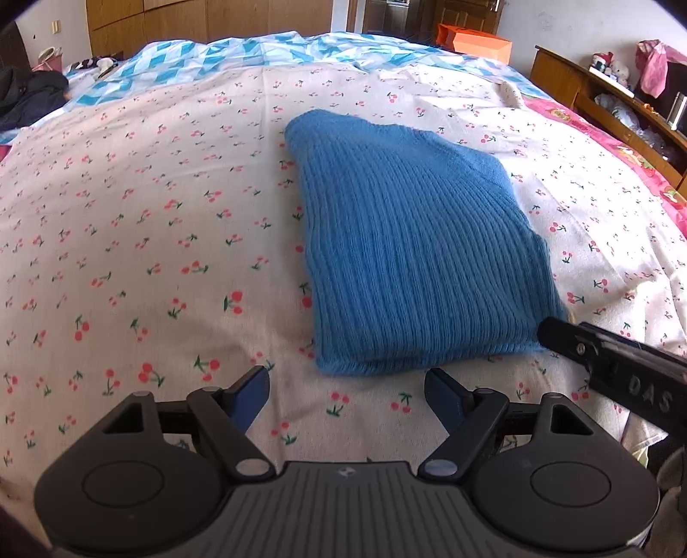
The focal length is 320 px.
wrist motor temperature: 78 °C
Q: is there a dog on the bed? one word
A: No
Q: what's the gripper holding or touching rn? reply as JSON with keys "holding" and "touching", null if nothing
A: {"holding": null, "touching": null}
Q: am i right that the point at (x=597, y=163) is further from camera than the cherry-print bed sheet seen at (x=129, y=240)
Reply YES or NO.
A: YES.
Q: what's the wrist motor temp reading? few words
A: 78 °C
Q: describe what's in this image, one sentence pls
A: A black robotic gripper is open over a bed with a cherry-print sheet, where a folded blue ribbed knit item is lying, with a blue-and-white checked cloth and wooden furniture in the background.
